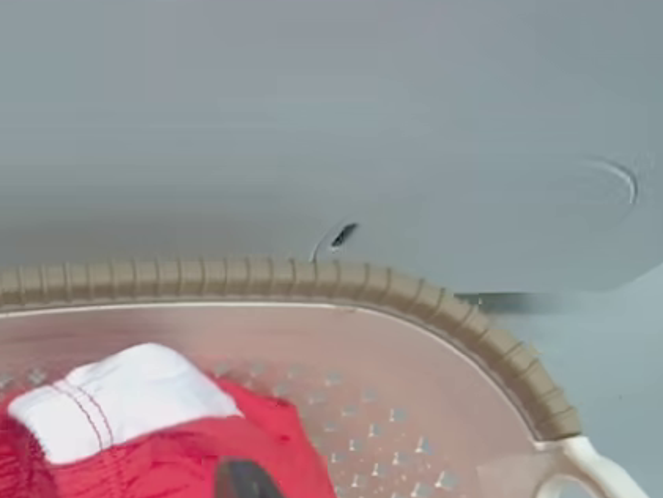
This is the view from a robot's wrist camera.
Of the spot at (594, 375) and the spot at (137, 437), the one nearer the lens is the spot at (137, 437).
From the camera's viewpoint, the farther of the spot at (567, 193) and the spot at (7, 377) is the spot at (567, 193).
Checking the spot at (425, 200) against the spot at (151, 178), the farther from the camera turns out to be the spot at (425, 200).
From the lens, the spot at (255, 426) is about 199 mm away.
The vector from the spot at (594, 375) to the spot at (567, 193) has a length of 149 mm.
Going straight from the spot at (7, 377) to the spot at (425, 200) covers 146 mm.
